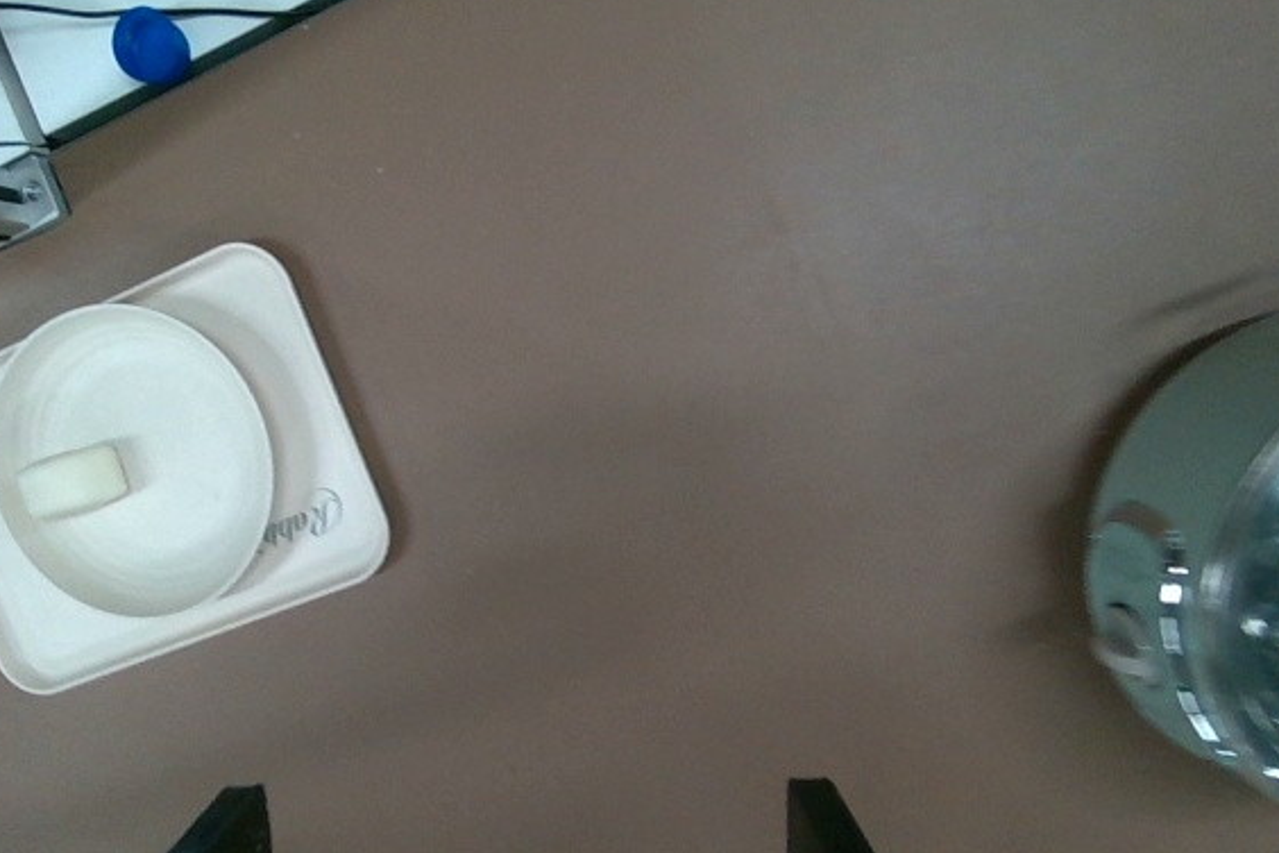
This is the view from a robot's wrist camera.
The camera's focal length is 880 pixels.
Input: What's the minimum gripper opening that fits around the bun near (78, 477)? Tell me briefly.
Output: To grasp the bun near (78, 477), the gripper must open about 1.6 inches.
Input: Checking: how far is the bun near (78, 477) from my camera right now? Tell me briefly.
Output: The bun near (78, 477) appears at a camera distance of 22.3 inches.
